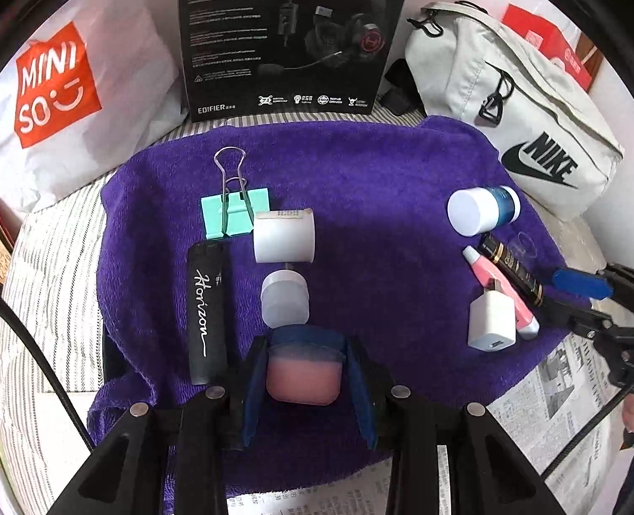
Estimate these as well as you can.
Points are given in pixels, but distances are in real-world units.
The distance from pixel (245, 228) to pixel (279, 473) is 13.8 centimeters.
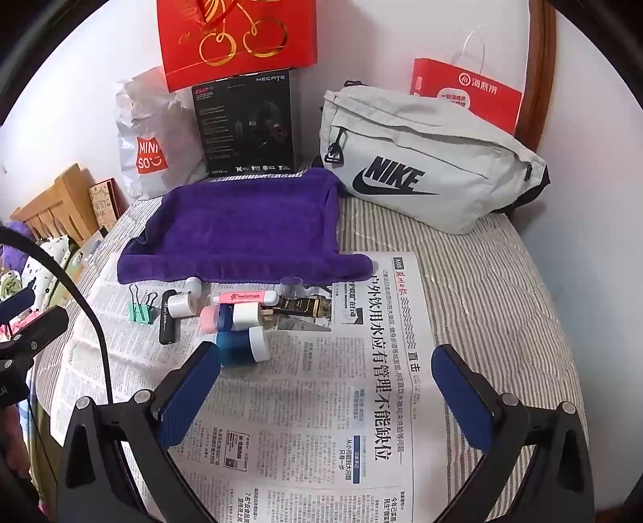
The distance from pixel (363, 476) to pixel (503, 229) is 48.2 centimeters.
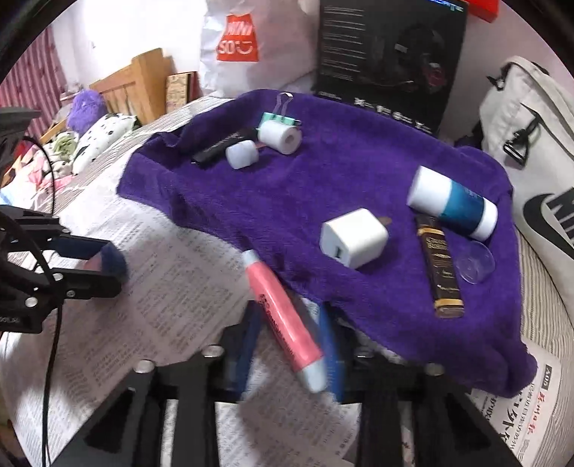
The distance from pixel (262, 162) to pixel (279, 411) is 19.9 centimeters.
